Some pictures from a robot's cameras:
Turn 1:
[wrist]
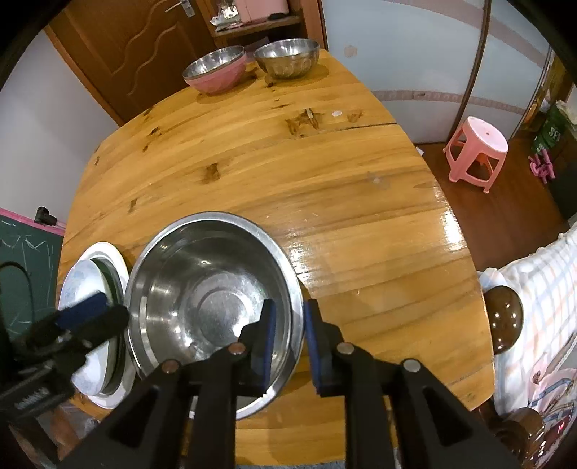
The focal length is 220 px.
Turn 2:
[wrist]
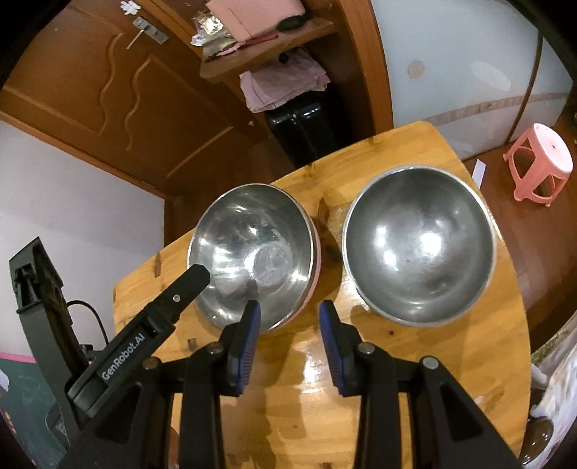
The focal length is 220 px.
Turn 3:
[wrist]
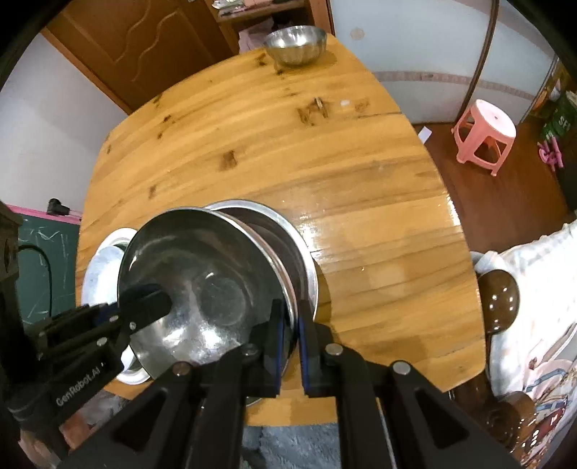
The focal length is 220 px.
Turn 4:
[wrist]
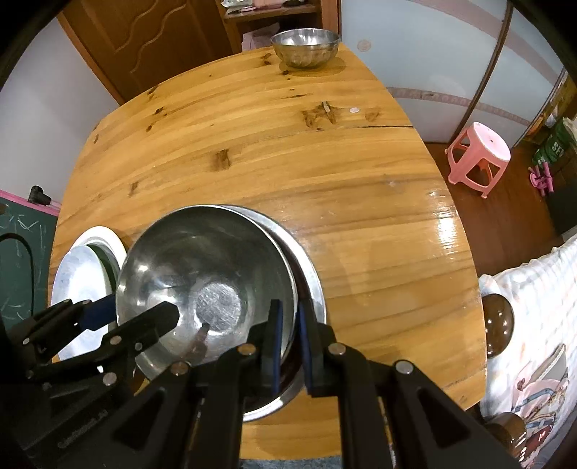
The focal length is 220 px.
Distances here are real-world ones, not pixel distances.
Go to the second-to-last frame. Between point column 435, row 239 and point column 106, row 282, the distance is seventeen inches.
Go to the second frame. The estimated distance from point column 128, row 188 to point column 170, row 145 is sixteen inches.
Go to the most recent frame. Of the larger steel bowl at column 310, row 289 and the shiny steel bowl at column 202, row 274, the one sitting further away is the shiny steel bowl.
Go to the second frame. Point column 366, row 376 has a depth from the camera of three inches.
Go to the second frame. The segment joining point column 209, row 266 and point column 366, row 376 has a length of six inches.
